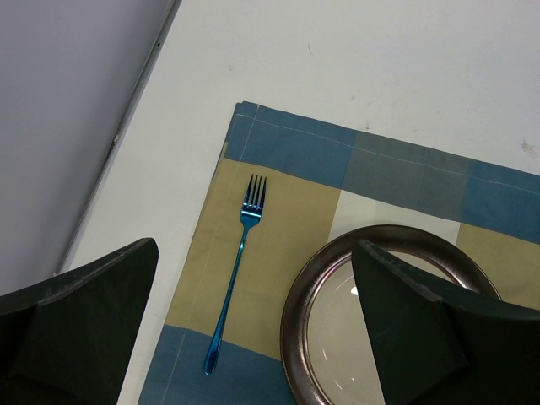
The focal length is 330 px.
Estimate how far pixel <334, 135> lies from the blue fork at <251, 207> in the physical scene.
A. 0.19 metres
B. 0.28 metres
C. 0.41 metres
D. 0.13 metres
D

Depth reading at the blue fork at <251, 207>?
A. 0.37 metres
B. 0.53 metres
A

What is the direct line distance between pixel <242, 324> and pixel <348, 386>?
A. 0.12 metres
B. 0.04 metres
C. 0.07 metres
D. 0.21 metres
A

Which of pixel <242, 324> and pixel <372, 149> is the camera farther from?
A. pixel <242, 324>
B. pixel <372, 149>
B

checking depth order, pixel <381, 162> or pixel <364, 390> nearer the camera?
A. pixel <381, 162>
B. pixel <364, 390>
B

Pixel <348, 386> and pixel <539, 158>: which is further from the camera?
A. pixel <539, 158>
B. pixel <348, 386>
A

